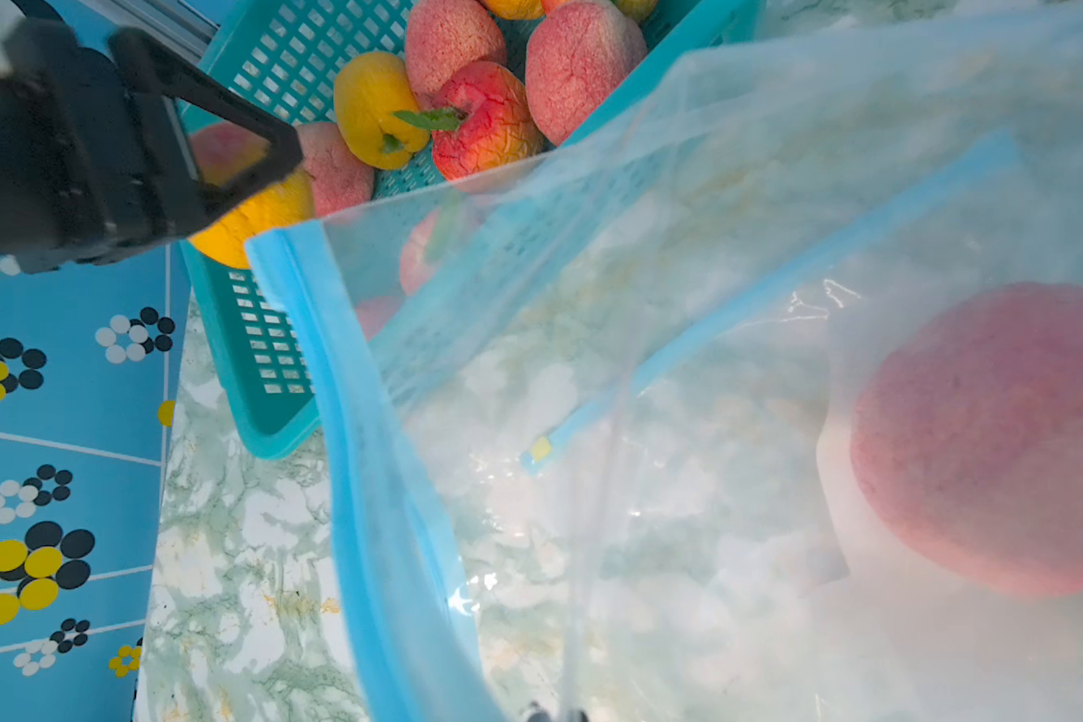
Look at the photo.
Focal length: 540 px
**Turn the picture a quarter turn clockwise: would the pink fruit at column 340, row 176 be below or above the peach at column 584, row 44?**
Above

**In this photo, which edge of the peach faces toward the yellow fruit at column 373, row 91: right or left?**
Left

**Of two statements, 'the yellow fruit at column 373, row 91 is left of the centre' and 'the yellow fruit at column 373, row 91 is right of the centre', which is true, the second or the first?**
The first

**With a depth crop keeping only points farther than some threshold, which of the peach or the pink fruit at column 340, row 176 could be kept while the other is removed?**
The pink fruit

